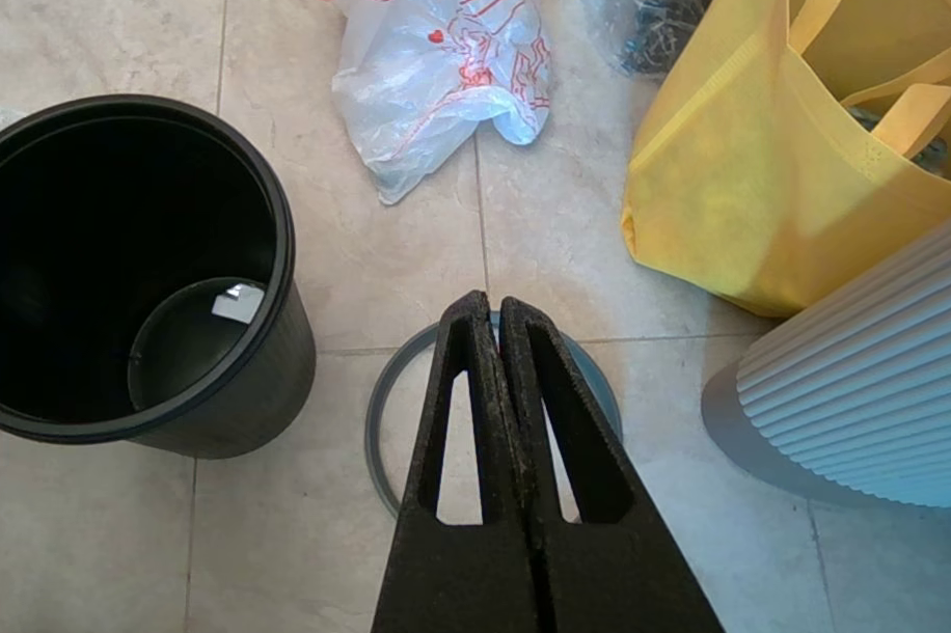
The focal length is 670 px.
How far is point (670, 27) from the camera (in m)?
0.764
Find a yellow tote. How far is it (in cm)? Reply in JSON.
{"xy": [776, 194], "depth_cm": 56.1}
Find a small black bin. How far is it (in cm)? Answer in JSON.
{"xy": [106, 223], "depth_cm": 59.1}
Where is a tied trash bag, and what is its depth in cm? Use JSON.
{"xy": [443, 52], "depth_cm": 70.7}
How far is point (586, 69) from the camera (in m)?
0.820
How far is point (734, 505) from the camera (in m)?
0.671
